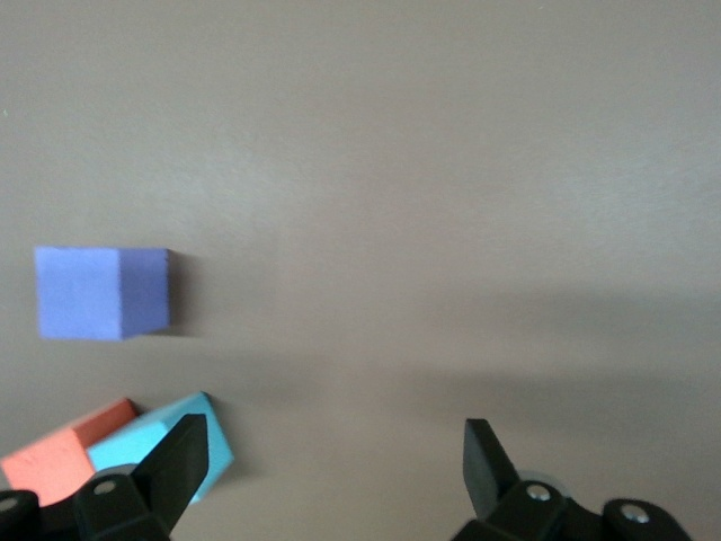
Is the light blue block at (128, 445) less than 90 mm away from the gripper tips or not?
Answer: nope
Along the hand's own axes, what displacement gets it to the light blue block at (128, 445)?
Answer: 149 mm left, 64 mm down, 123 mm forward
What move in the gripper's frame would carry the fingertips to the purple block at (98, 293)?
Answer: 166 mm left, 39 mm up, 126 mm forward
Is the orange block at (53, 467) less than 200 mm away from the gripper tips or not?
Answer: nope
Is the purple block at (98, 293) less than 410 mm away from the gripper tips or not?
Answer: yep
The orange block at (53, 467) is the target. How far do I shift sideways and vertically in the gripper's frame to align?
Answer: 206 mm left, 83 mm down
